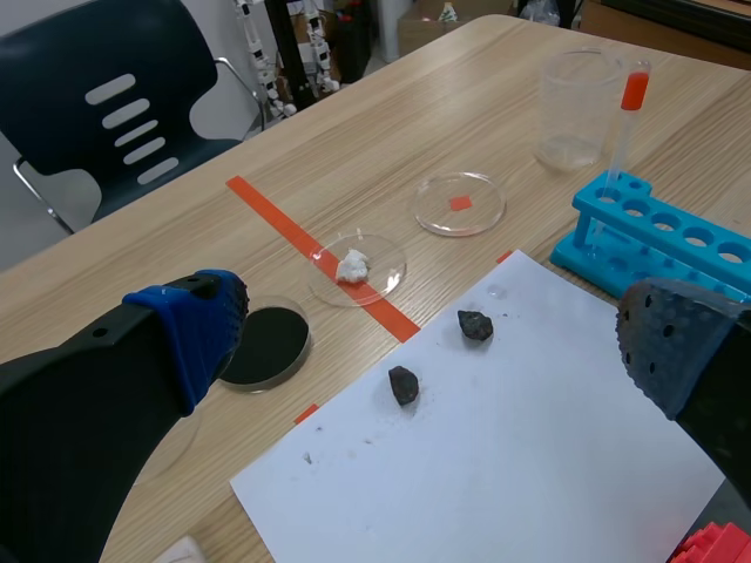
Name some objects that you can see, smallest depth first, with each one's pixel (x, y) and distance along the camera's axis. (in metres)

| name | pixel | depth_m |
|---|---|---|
| test tube | [638, 76] | 0.279 |
| white paper sheet | [513, 427] | 0.314 |
| black rock | [404, 382] | 0.329 |
| black rock | [474, 325] | 0.353 |
| petri dish with black powder | [276, 341] | 0.382 |
| blue test tube rack | [624, 237] | 0.389 |
| white lump | [353, 269] | 0.416 |
| clear plastic beaker | [580, 89] | 0.421 |
| clear petri dish | [387, 262] | 0.433 |
| clear petri dish | [457, 204] | 0.470 |
| cardboard box | [599, 19] | 0.912 |
| dark blue chair | [107, 89] | 0.990 |

